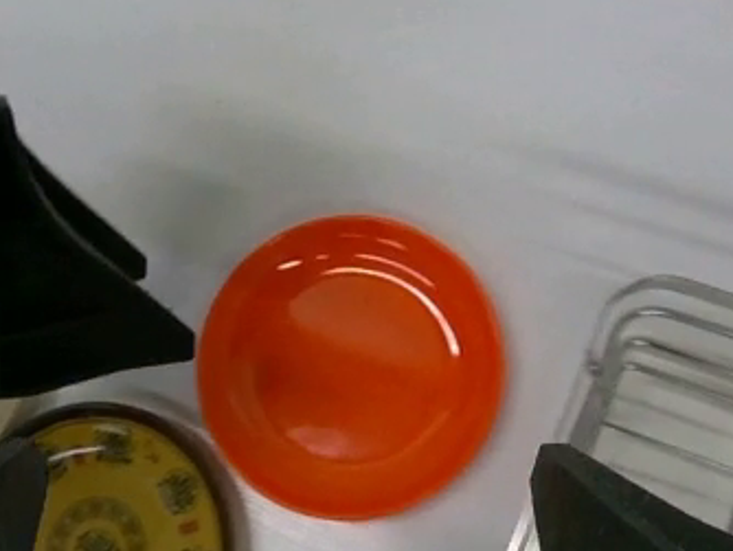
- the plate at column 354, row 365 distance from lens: 432 mm
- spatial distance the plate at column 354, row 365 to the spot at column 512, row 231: 105 mm
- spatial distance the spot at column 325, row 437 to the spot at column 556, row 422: 112 mm
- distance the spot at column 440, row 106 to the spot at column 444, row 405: 160 mm
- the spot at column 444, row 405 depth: 418 mm
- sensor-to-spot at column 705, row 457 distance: 389 mm
